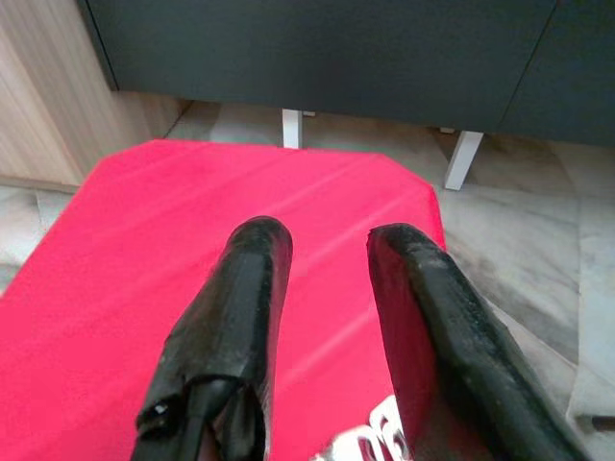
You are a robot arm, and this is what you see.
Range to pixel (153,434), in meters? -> Approx. 0.057 m.
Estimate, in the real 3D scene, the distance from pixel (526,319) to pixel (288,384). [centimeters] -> Approx. 68.3 cm.
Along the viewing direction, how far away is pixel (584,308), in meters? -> Approx. 0.730 m.
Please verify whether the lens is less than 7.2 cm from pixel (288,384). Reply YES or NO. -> NO.
